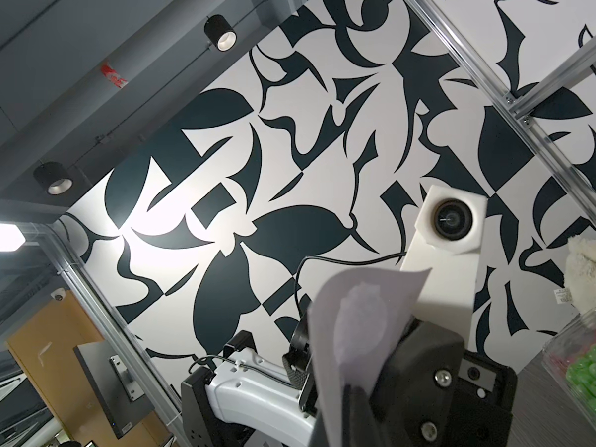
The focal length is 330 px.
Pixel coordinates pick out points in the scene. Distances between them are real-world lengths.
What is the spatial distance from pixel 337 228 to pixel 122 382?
592mm

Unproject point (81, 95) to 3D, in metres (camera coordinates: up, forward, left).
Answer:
(0.688, 2.101, 1.217)

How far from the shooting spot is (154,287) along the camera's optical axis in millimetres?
833

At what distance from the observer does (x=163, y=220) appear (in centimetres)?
83.4

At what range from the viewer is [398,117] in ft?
2.488

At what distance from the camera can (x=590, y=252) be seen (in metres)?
0.556

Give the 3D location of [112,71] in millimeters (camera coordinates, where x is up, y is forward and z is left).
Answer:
(829, 2090, 1048)

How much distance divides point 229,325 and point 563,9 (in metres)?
0.863

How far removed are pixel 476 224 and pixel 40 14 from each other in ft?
10.008

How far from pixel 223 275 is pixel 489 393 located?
0.713 metres

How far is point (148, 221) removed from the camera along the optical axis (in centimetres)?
84.0

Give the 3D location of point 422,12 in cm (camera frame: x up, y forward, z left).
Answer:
(47.0, 74.3, -29.7)

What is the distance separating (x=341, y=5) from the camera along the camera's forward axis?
0.786 m

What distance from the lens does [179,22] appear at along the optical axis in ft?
6.839

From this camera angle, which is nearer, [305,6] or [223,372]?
[223,372]

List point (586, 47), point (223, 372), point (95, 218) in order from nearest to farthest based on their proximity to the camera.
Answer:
point (223, 372)
point (586, 47)
point (95, 218)

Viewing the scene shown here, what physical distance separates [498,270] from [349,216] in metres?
0.368

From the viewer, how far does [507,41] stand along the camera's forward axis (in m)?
0.611

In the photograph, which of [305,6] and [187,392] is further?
[305,6]

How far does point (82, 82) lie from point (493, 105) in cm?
222.0

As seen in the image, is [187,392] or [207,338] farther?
[207,338]

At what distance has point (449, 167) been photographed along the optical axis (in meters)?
0.739

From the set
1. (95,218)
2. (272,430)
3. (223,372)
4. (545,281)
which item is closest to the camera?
(272,430)
